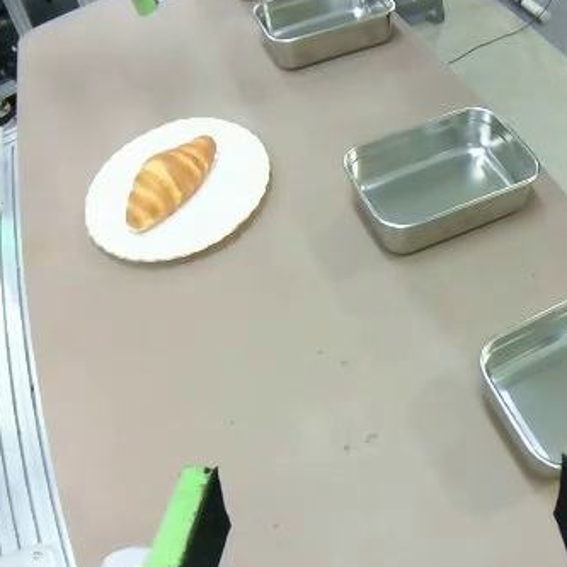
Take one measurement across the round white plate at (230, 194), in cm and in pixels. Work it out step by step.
Physical span ≈ 22.4 cm
Edges: (87, 225), (266, 154)
Span in pixels = √((266 − 87)² + (225 − 154)²) = 193 px
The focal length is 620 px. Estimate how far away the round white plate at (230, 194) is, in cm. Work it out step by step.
Distance from the camera = focal length × physical span / span in pixels = 620 × 22.4 / 193 = 72.0 cm
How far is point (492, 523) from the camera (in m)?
0.465
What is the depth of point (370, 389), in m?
0.538
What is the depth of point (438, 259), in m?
0.610
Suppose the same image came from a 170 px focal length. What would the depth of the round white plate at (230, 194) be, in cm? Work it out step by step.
Distance from the camera = focal length × physical span / span in pixels = 170 × 22.4 / 193 = 19.7 cm
